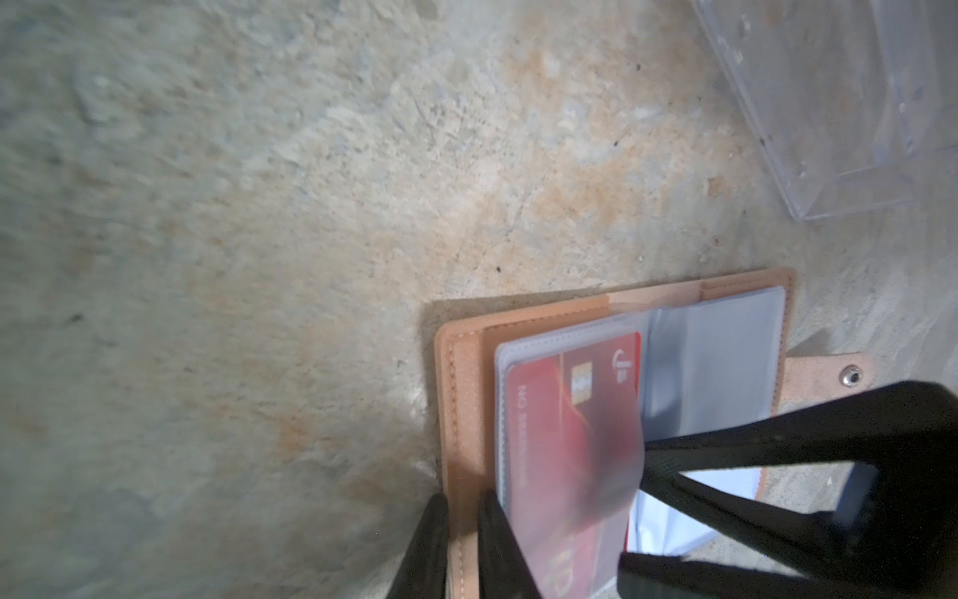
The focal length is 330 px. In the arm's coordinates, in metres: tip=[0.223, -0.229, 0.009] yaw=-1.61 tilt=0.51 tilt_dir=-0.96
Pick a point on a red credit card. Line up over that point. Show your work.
Red credit card: pixel (574, 433)
Going straight down, the gripper lands at: (455, 505)
Offset right in the picture ≈ 0.042 m
Offset up in the picture ≈ 0.013 m
Picture right, in the arm's axes = (cos(yaw), sin(yaw)) = (cos(-1.61), sin(-1.61)) = (-0.039, -0.999)
Picture up, in the arm's axes = (-sin(yaw), cos(yaw)) = (0.999, -0.039)
Move = offset right × picture right + offset up × picture up = 0.042 × (-0.039, -0.999) + 0.013 × (0.999, -0.039) = (0.011, -0.042) m
Target = tip + move = (0.223, -0.229) + (0.011, -0.042) = (0.234, -0.271) m
Length of the move = √(0.011² + (-0.042)²) = 0.043 m
Lined up before moving (within 0.02 m)? 0.043 ≥ 0.02, so no
